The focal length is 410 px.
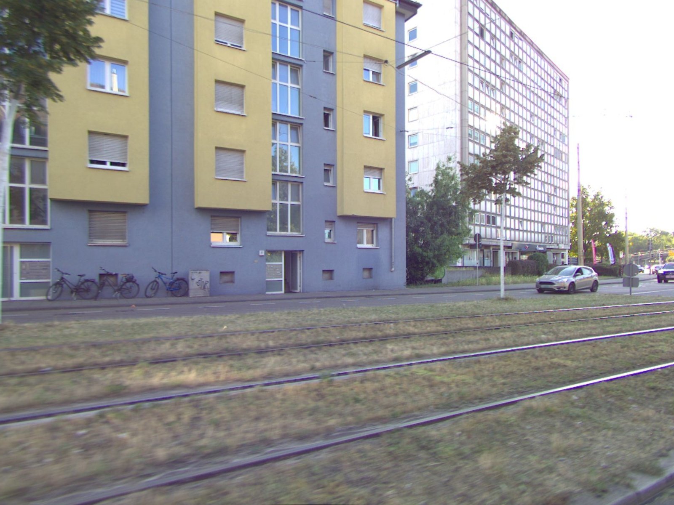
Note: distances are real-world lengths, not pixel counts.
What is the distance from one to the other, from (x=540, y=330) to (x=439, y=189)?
813 inches

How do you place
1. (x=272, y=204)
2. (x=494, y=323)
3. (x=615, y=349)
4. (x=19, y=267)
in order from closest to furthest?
(x=615, y=349) → (x=494, y=323) → (x=19, y=267) → (x=272, y=204)

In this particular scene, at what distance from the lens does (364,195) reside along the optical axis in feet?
70.8

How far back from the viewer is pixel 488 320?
950 cm

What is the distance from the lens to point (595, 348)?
6.50 metres

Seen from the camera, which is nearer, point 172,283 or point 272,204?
point 172,283

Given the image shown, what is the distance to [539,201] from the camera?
2469 inches

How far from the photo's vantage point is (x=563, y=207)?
7134 centimetres

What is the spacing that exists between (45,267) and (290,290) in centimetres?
1057

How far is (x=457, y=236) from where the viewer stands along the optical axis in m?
26.4

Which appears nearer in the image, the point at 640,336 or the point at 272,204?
the point at 640,336

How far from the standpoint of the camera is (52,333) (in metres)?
7.53

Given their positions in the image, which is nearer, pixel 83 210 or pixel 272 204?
pixel 83 210

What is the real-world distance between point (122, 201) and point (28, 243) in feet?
11.7

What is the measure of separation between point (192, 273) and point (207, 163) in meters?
4.49

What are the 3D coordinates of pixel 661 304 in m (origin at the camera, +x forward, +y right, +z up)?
(14.35, 10.79, -1.65)

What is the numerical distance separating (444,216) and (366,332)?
20.1m

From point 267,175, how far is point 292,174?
1.88 m

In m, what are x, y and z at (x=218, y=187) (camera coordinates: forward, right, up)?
(17.45, -5.06, 2.66)

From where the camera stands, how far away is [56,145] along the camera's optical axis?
47.1 ft

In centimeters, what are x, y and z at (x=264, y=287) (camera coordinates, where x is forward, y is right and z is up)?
(1918, -339, -158)

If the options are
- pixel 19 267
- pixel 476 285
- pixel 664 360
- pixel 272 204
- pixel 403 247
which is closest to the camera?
pixel 664 360

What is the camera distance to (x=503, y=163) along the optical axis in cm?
1448
